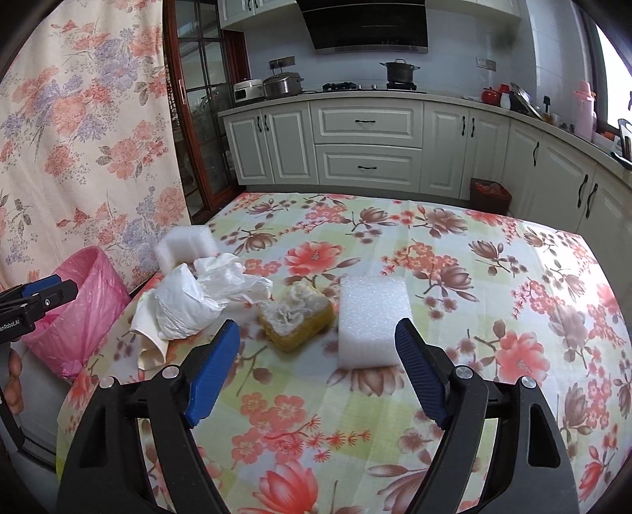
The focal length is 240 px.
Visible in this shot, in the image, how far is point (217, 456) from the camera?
0.14 metres

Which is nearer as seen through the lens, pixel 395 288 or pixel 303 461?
pixel 303 461

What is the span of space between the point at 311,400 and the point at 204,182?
6.668ft

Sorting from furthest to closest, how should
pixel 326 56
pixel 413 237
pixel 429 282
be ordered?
pixel 326 56 > pixel 413 237 > pixel 429 282

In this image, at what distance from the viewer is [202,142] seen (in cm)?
177.8

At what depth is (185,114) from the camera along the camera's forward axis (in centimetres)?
140.4

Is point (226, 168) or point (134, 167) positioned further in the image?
point (226, 168)

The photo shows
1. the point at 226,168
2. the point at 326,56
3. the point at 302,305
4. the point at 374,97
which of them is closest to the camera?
the point at 302,305

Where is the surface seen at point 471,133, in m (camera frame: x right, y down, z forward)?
(0.945, -0.787, 1.128)

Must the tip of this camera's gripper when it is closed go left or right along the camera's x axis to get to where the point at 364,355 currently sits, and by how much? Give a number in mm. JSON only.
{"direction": "right", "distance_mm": 36}

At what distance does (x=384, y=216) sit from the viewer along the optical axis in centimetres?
38.8

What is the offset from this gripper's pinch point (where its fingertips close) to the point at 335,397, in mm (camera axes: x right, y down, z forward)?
(15, 79, 55)

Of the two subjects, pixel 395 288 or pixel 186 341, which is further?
pixel 186 341

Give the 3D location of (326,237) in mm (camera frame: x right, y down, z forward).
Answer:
(14, -35, 361)

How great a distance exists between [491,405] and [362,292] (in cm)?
15.1

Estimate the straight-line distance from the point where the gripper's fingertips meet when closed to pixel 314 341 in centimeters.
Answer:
11.0

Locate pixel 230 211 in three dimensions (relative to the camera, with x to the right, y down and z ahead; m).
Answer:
(-0.179, -0.104, 0.477)

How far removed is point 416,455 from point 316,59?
2.32 m

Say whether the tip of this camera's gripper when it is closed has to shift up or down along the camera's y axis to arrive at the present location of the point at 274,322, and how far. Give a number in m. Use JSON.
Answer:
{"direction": "down", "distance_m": 0.021}

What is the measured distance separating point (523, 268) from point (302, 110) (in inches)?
63.28

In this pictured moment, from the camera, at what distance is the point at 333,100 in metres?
1.32

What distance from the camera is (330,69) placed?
1.56m

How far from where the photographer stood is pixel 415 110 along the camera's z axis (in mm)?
1186

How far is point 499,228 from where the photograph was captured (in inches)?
13.14

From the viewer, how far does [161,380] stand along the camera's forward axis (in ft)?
0.21

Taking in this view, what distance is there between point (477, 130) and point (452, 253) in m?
1.37

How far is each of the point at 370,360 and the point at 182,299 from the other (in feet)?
0.62
